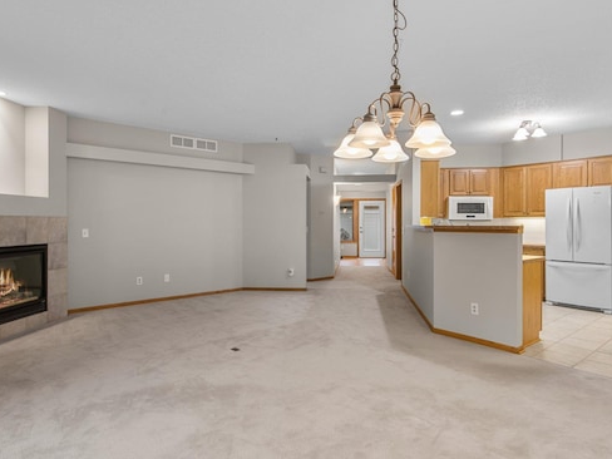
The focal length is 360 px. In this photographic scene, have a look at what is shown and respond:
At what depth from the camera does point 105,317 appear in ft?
15.7

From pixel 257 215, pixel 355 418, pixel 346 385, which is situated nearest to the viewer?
pixel 355 418

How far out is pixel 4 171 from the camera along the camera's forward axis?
435 cm

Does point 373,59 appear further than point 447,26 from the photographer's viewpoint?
Yes

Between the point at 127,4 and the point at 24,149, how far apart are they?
3.24 metres

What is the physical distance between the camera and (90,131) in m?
5.13

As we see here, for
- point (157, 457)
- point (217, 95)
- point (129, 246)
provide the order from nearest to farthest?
point (157, 457) < point (217, 95) < point (129, 246)

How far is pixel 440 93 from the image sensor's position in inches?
155

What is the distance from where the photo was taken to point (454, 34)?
8.86 feet

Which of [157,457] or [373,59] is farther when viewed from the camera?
[373,59]

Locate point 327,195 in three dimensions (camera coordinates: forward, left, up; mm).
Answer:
(7891, -484, 748)

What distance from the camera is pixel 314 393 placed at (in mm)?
2627

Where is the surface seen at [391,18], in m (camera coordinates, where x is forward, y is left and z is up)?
(2.48, -0.59, 1.45)

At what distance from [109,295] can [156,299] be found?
65 centimetres

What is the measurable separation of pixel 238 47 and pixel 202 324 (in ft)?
10.2

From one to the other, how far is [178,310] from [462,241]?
3810 mm

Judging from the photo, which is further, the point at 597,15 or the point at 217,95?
the point at 217,95

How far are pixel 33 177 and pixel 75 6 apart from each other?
297 centimetres

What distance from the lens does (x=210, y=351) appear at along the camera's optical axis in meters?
3.50

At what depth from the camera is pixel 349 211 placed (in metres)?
13.5

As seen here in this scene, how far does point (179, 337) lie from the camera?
3.92m

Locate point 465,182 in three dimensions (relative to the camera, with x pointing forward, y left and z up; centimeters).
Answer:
(640, -285, 84)

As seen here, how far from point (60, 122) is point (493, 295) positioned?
552cm
